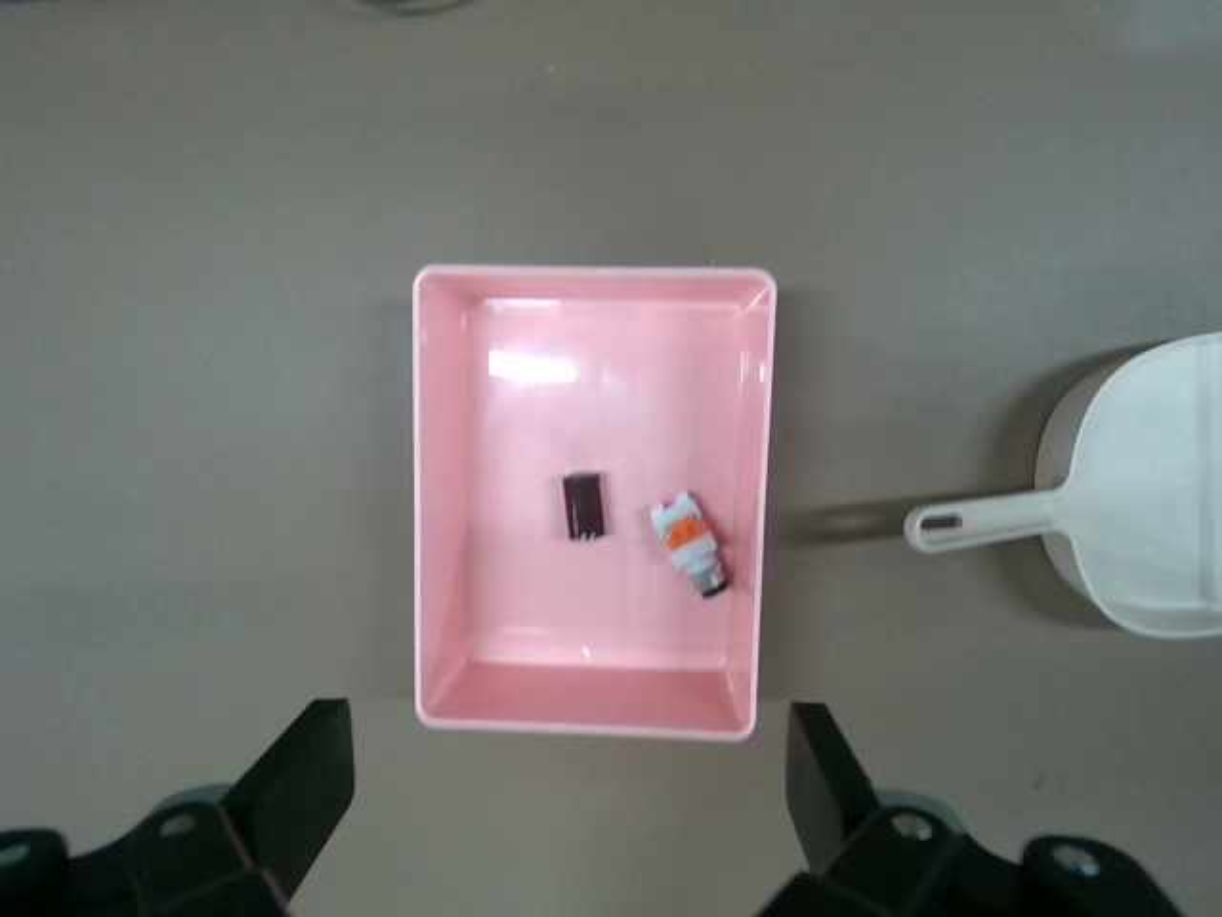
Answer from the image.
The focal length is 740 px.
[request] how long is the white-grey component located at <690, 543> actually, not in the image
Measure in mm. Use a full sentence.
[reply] End to end, the white-grey component located at <690, 543> spans about 80 mm.
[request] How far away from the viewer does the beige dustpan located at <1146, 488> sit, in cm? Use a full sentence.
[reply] The distance between the lens and the beige dustpan located at <1146, 488> is 58.4 cm.
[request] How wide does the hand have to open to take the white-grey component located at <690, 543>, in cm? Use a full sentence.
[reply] In reality, the white-grey component located at <690, 543> is 3.7 cm wide.
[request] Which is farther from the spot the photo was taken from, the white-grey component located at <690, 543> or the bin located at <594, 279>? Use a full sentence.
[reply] Given the white-grey component located at <690, 543> and the bin located at <594, 279>, the farther one from the lens is the white-grey component.
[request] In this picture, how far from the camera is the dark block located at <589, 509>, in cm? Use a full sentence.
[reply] Looking through the camera, the dark block located at <589, 509> is about 59.2 cm away.
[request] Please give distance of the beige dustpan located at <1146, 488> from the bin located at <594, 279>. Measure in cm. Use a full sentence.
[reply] Measured in 3D, the distance from the beige dustpan located at <1146, 488> to the bin located at <594, 279> is 46.7 cm.
